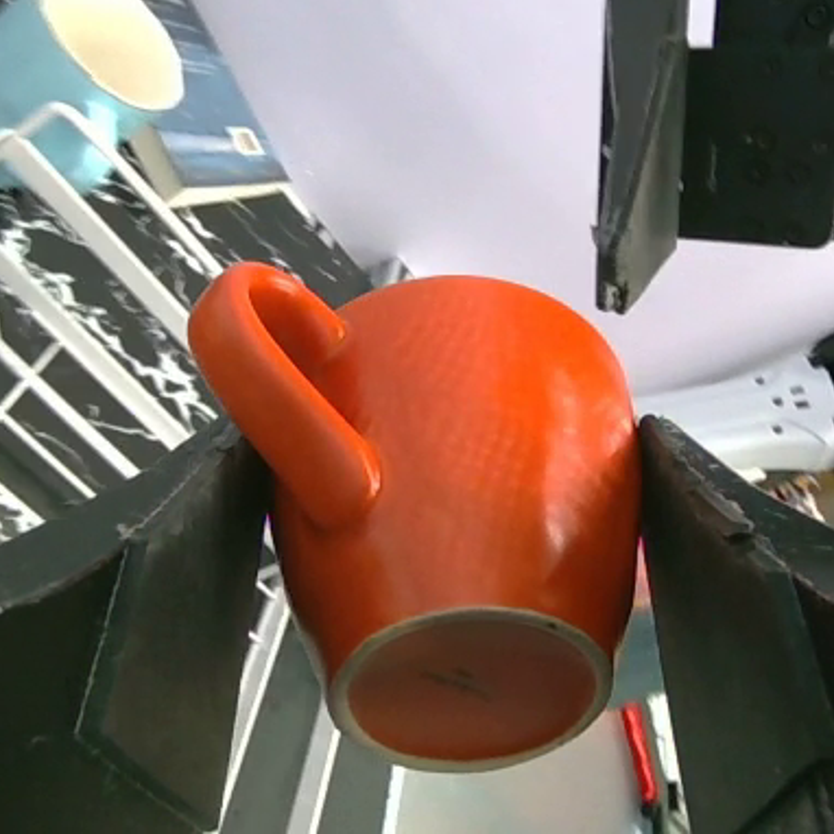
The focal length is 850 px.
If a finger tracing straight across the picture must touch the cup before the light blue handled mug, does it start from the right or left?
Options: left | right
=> right
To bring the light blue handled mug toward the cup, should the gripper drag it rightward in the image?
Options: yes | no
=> yes
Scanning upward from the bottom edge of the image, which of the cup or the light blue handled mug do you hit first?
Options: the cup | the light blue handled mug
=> the cup
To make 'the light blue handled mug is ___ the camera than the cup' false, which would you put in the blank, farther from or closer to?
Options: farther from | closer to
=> closer to
